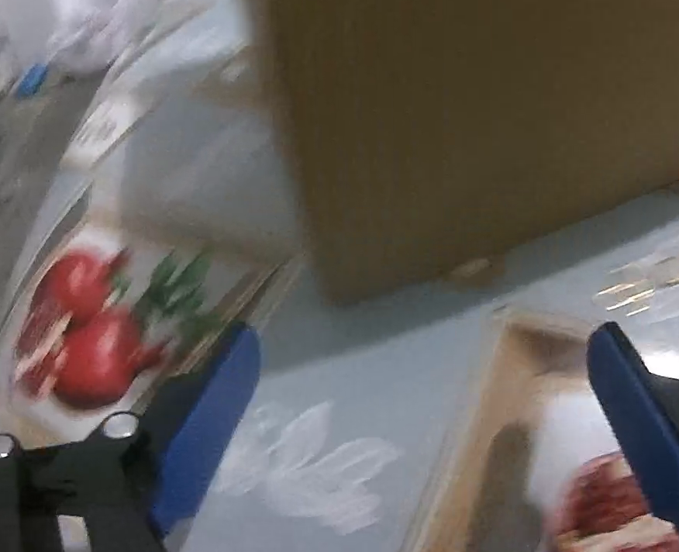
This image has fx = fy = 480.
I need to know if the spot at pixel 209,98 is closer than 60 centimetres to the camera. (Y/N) Y.
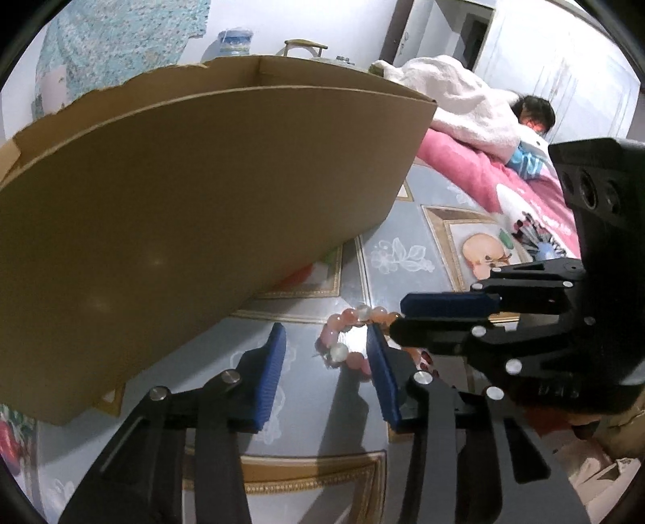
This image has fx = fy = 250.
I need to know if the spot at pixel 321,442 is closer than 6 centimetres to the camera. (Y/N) N.
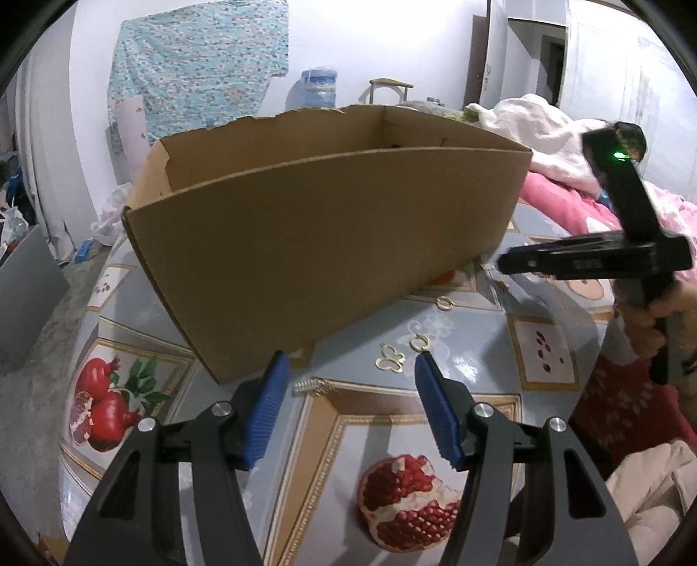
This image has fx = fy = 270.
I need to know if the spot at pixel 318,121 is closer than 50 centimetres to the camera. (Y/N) Y.
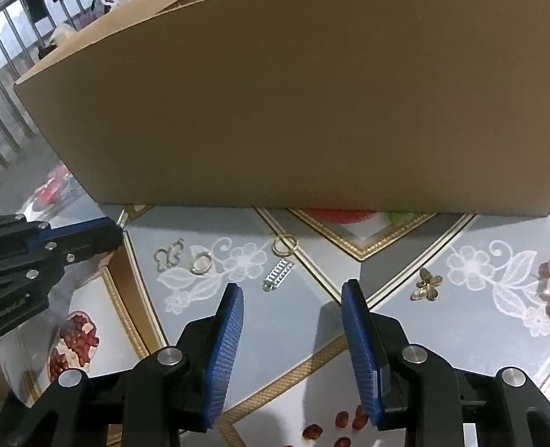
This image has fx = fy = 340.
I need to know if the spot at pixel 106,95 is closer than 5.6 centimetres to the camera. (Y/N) N.
